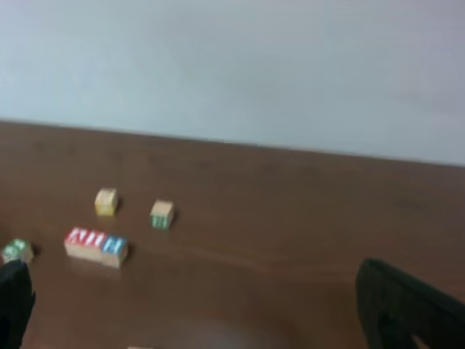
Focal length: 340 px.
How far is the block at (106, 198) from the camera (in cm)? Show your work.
Real size ~ 4.7 cm
Edge pixels: (106, 188), (106, 215)
Size in pixels = 215 - 188 = 27 px
Depth = focal length * real size / size in pixels = 340 * 4.7 / 27 = 59.2 cm
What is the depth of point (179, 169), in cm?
69.8
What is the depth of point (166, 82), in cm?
77.1
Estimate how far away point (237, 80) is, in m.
0.727
